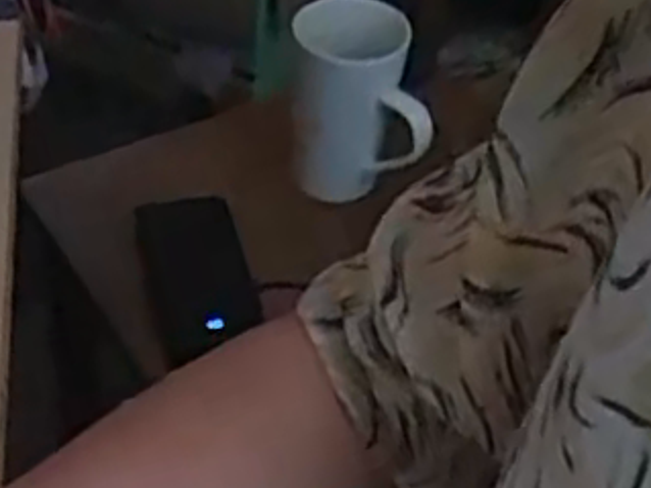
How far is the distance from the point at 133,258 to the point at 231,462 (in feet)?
1.685

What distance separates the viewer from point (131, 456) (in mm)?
358

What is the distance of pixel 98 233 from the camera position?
862 mm

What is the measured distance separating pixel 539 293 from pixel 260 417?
0.096 meters

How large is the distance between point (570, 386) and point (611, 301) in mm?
23

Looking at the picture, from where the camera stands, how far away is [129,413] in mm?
373

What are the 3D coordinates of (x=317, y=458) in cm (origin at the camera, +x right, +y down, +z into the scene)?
(-0.3, 6.7, 38.1)

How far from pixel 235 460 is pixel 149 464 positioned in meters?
0.027

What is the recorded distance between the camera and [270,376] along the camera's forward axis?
1.298 feet

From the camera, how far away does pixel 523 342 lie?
0.346 meters

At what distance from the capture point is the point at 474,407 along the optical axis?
351 mm

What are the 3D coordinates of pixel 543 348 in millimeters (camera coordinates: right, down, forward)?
(59, 29, 347)

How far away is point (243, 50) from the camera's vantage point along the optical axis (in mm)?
1759

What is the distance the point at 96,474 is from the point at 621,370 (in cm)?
15.5

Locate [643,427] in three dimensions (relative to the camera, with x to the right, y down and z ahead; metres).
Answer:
(0.066, 0.039, 0.266)

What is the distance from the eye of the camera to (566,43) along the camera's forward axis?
321 mm

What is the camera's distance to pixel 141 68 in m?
1.636
